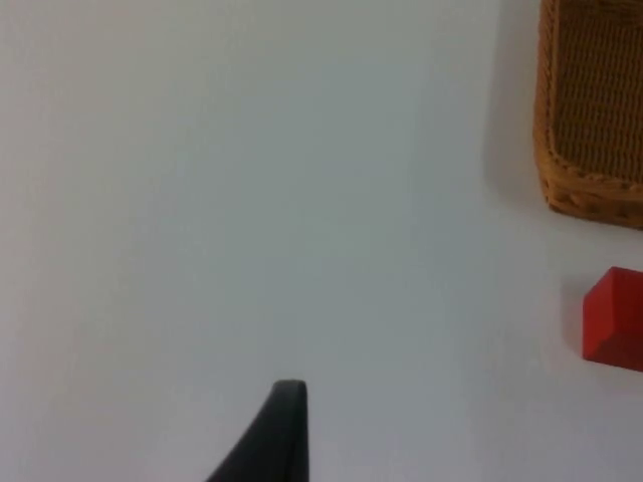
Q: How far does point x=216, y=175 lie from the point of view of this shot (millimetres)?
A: I'd estimate 492 mm.
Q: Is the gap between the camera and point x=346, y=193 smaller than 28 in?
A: yes
